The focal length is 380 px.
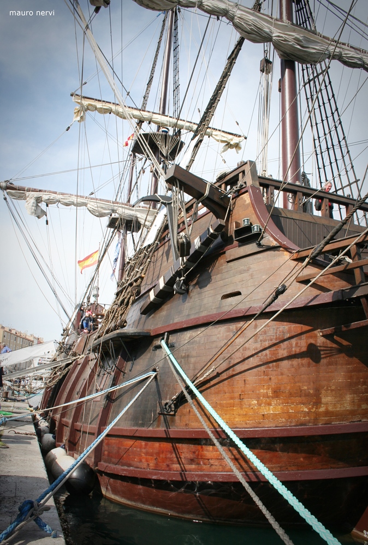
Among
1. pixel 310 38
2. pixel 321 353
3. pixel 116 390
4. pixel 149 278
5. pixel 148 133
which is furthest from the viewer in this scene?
pixel 148 133

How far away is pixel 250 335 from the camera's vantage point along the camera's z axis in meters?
5.05

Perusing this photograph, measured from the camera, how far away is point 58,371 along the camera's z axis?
15625mm

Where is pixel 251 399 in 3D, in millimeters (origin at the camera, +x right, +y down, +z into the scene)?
(850, 1596, 4773)

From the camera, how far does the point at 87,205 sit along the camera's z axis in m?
21.9

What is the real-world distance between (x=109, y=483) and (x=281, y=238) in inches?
191

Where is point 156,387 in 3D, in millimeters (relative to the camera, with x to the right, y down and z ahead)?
(-431, 1836, 6035)

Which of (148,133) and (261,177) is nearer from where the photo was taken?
(261,177)

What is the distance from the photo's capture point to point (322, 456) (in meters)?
4.45

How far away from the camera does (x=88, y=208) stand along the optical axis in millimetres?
22000

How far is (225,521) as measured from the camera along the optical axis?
483 centimetres

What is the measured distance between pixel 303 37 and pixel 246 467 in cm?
1137

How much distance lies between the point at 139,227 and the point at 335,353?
776 inches

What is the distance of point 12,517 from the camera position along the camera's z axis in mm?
3852

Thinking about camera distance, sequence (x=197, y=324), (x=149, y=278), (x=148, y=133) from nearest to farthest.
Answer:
(x=197, y=324) → (x=149, y=278) → (x=148, y=133)

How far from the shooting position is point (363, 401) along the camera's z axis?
4.52 metres

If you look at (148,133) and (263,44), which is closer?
(263,44)

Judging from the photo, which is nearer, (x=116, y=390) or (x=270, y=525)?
(x=270, y=525)

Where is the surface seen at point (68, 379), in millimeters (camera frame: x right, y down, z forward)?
(-4147, 3843, 13602)

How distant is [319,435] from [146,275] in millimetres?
5426

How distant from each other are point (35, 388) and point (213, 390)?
22.5 meters

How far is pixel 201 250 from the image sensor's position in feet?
19.9

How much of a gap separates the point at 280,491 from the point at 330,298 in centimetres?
229
